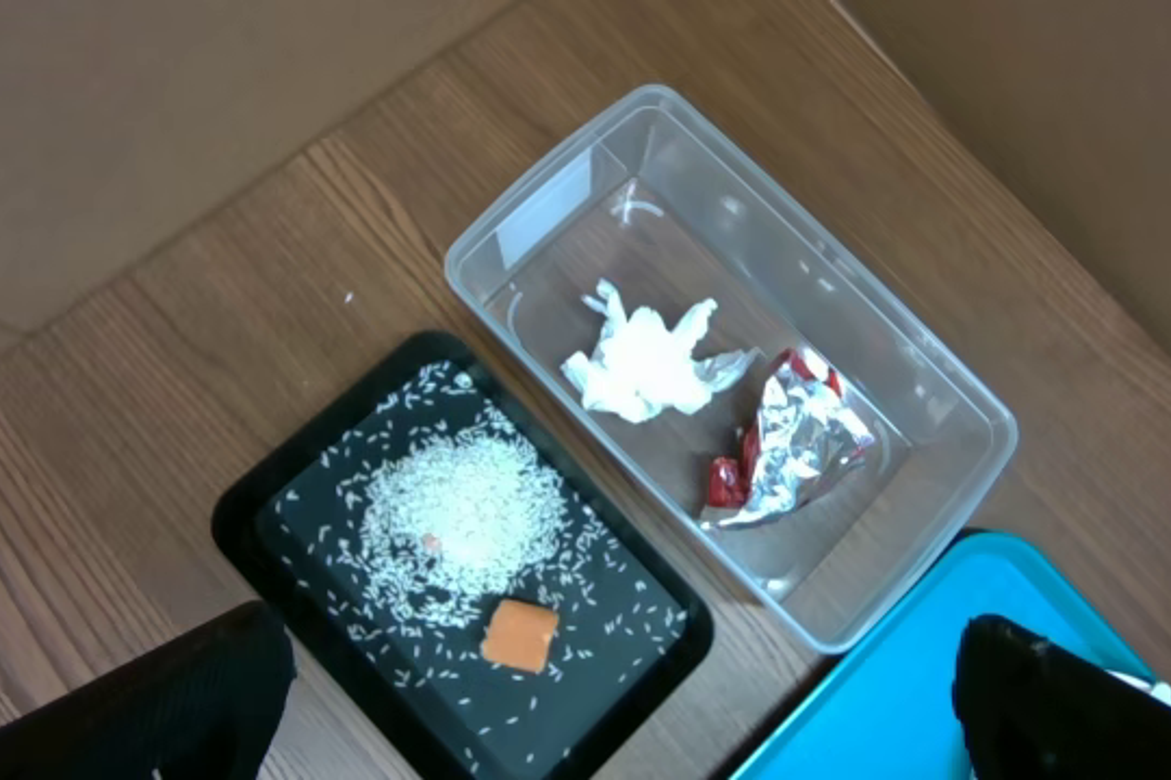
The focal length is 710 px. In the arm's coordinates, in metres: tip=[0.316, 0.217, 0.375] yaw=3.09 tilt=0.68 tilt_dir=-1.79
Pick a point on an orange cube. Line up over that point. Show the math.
Orange cube: pixel (519, 635)
Going straight down, the gripper lands at: (543, 560)
Gap right in the picture: about -0.013 m
Gap up in the picture: about -0.045 m
Picture right, in the arm's axes = (cos(yaw), sin(yaw)) = (cos(3.09), sin(3.09)) = (-0.999, 0.052)
Picture up, in the arm's axes = (-sin(yaw), cos(yaw)) = (-0.052, -0.999)
Move = gap right * picture right + gap up * picture up = -0.013 * (-0.999, 0.052) + (-0.045) * (-0.052, -0.999) = (0.015, 0.044) m
Target = tip + move = (0.316, 0.217) + (0.015, 0.044) = (0.331, 0.261) m
Length of the move = sqrt(0.015^2 + 0.044^2) = 0.046 m
Lined up before the move (within 0.02 m)? 0.046 >= 0.02, so no
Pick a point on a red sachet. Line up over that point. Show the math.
Red sachet: pixel (729, 482)
Going straight down, the gripper lands at: (543, 560)
Gap right in the picture: about 0.114 m
Gap up in the picture: about 0.051 m
Picture right, in the arm's axes = (cos(yaw), sin(yaw)) = (cos(3.09), sin(3.09)) = (-0.999, 0.052)
Picture up, in the arm's axes = (-sin(yaw), cos(yaw)) = (-0.052, -0.999)
Move = gap right * picture right + gap up * picture up = 0.114 * (-0.999, 0.052) + 0.051 * (-0.052, -0.999) = (-0.117, -0.045) m
Target = tip + move = (0.316, 0.217) + (-0.117, -0.045) = (0.199, 0.172) m
Length of the move = sqrt((-0.117)^2 + (-0.045)^2) = 0.125 m
Lined up before the move (within 0.02 m)? 0.125 >= 0.02, so no
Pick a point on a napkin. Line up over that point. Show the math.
Napkin: pixel (655, 367)
Going straight down, the gripper lands at: (543, 560)
Gap right in the picture: about 0.068 m
Gap up in the picture: about 0.124 m
Picture right, in the arm's axes = (cos(yaw), sin(yaw)) = (cos(3.09), sin(3.09)) = (-0.999, 0.052)
Picture up, in the arm's axes = (-sin(yaw), cos(yaw)) = (-0.052, -0.999)
Move = gap right * picture right + gap up * picture up = 0.068 * (-0.999, 0.052) + 0.124 * (-0.052, -0.999) = (-0.074, -0.120) m
Target = tip + move = (0.316, 0.217) + (-0.074, -0.120) = (0.242, 0.097) m
Length of the move = sqrt((-0.074)^2 + (-0.120)^2) = 0.141 m
Lined up before the move (within 0.02 m)? 0.141 >= 0.02, so no
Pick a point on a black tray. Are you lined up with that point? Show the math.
Black tray: pixel (287, 544)
Going straight down, the gripper lands at: (543, 560)
Gap right in the picture: about -0.163 m
Gap up in the picture: about 0.008 m
Picture right, in the arm's axes = (cos(yaw), sin(yaw)) = (cos(3.09), sin(3.09)) = (-0.999, 0.052)
Picture up, in the arm's axes = (-sin(yaw), cos(yaw)) = (-0.052, -0.999)
Move = gap right * picture right + gap up * picture up = -0.163 * (-0.999, 0.052) + 0.008 * (-0.052, -0.999) = (0.162, -0.016) m
Target = tip + move = (0.316, 0.217) + (0.162, -0.016) = (0.478, 0.201) m
Length of the move = sqrt(0.162^2 + (-0.016)^2) = 0.163 m
Lined up (within 0.02 m)? 0.163 >= 0.02, so no
